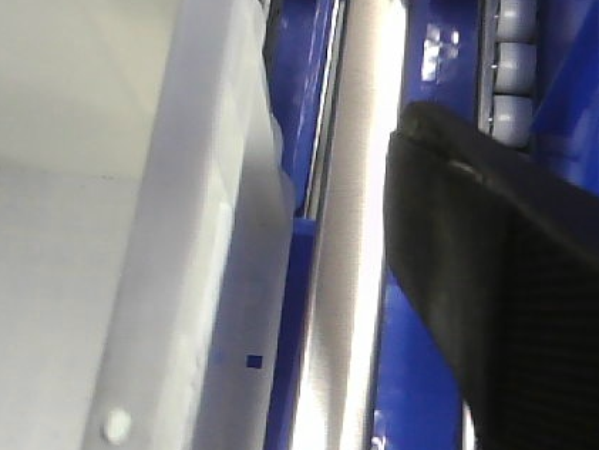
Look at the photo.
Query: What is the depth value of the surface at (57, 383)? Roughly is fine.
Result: 37 centimeters.
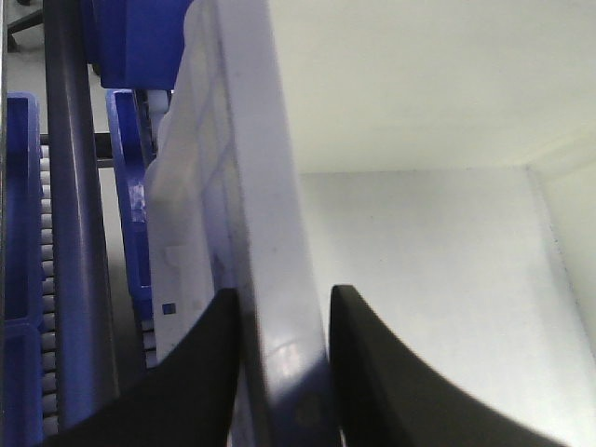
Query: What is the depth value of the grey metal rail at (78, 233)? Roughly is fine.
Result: 40 centimeters.
